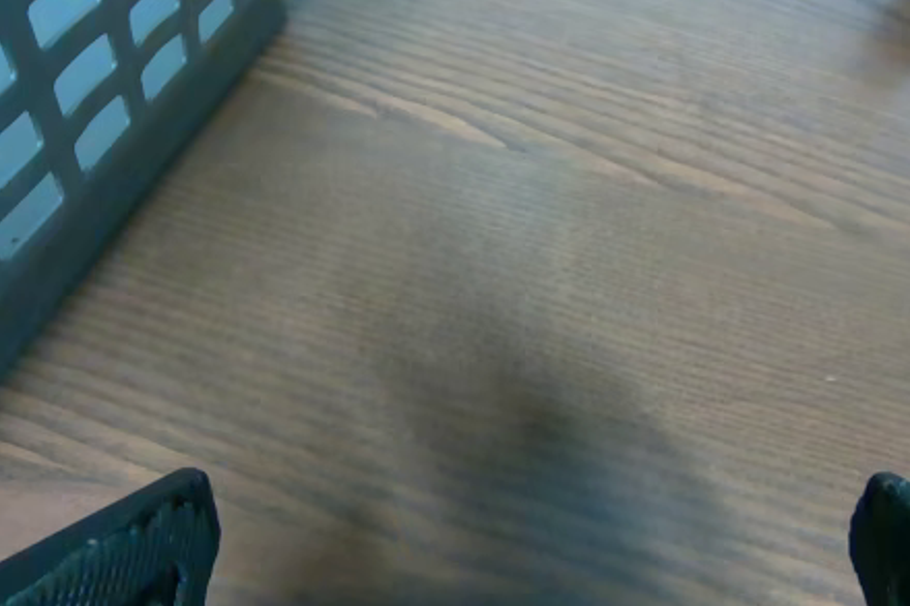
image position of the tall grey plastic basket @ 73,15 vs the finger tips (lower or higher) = higher
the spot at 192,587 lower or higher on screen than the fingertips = lower
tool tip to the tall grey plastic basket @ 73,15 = 0.170 m
